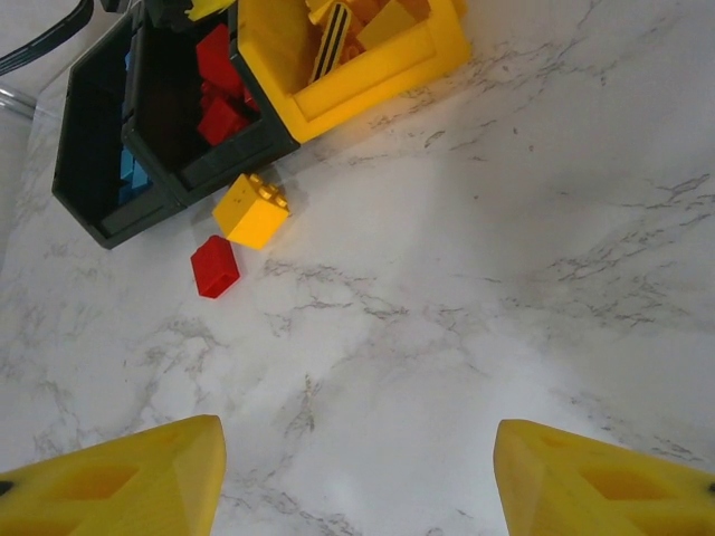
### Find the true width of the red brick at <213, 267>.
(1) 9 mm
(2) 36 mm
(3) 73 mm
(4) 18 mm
(2)

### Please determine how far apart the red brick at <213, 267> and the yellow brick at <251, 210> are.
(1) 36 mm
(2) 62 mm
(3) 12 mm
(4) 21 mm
(2)

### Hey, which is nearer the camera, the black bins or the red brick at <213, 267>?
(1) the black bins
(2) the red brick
(2)

